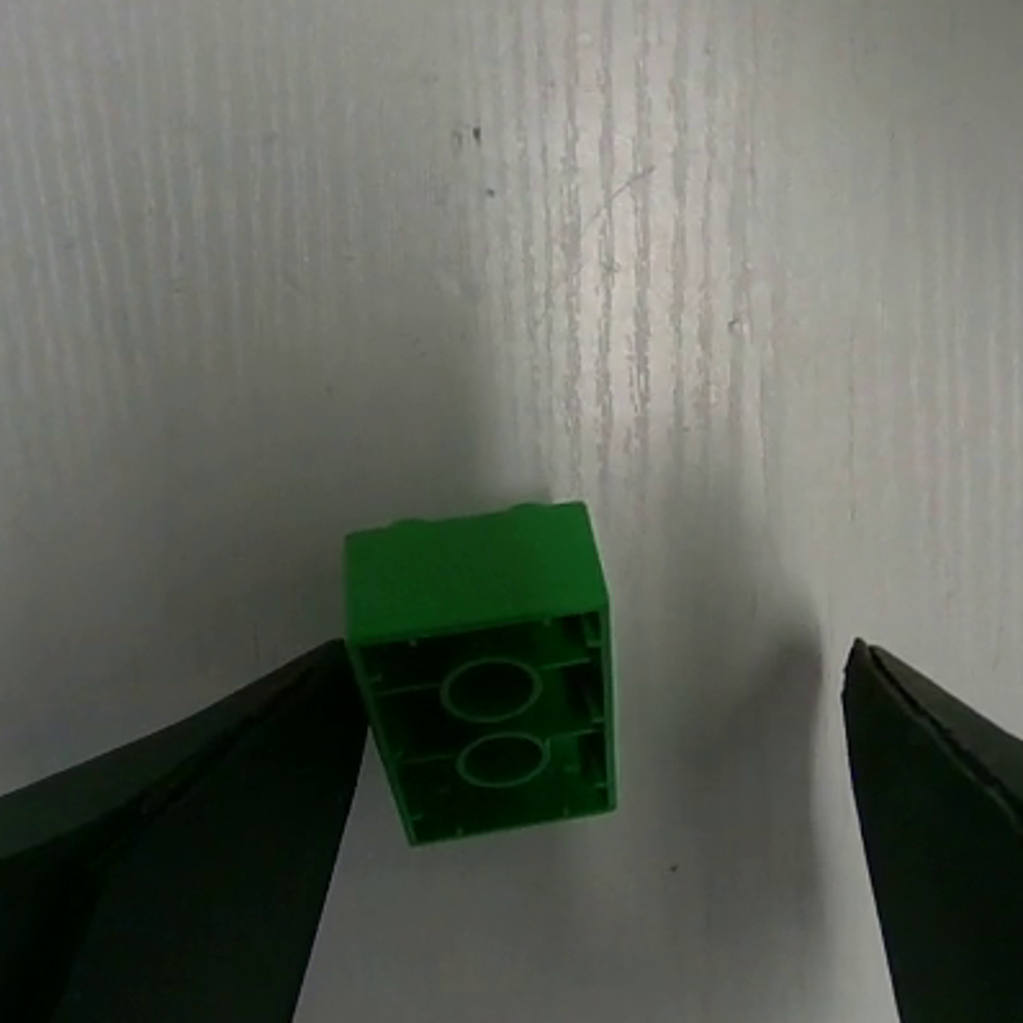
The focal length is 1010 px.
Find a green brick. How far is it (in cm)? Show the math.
Location: (476, 615)
Edges: (362, 689), (609, 654)
Apparent span = sqrt((609 - 362)^2 + (689 - 654)^2) = 249 px
Real span ≈ 3.1 cm
Distance = focal length * real span / apparent span = 1010 * 3.1 / 249 = 12.6 cm
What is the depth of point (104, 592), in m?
0.14
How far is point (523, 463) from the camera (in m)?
0.15
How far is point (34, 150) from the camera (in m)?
0.13
